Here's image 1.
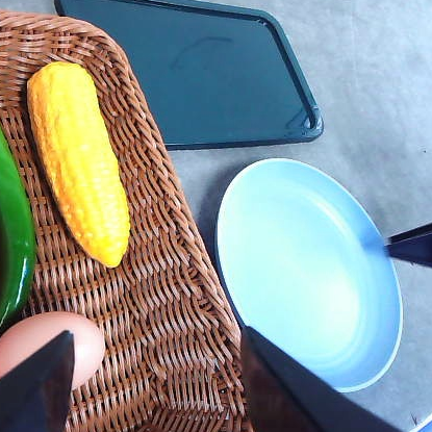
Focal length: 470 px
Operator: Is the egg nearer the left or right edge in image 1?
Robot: left
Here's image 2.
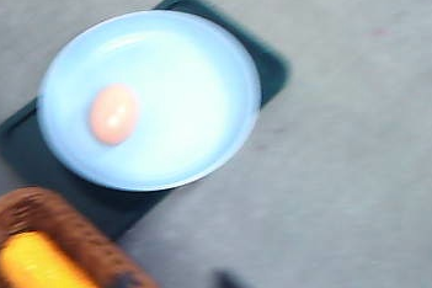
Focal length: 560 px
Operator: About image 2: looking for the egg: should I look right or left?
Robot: left
